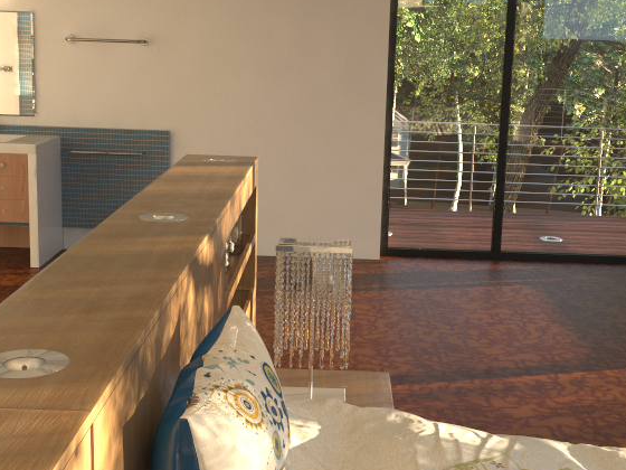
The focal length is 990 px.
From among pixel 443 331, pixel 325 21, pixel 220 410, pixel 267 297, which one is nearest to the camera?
pixel 220 410

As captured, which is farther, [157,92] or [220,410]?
[157,92]

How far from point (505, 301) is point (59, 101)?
10.4ft

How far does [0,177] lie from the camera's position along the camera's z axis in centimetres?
611

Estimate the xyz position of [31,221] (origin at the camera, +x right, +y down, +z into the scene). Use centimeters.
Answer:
(-173, -9, 616)

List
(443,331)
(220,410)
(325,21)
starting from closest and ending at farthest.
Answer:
(220,410) → (443,331) → (325,21)

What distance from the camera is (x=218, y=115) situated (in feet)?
21.5

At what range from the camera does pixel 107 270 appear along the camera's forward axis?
223 cm

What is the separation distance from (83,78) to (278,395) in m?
4.90

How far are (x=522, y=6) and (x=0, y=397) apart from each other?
559cm

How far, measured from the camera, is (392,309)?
551 cm

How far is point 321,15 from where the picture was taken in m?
6.39

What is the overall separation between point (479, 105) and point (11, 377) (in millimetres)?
5396

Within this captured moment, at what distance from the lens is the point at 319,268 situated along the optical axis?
122 inches

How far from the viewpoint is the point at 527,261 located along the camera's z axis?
22.3ft

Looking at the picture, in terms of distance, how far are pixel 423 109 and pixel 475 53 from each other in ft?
1.66

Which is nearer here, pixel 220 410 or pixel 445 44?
pixel 220 410

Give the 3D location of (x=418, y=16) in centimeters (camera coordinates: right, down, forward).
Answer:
(70, -144, 648)

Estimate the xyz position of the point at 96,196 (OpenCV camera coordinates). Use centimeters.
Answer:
(-144, -26, 666)

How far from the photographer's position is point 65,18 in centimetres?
645

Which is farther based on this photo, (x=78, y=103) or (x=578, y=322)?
(x=78, y=103)

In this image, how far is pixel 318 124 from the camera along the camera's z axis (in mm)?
6537

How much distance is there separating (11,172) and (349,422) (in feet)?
14.5
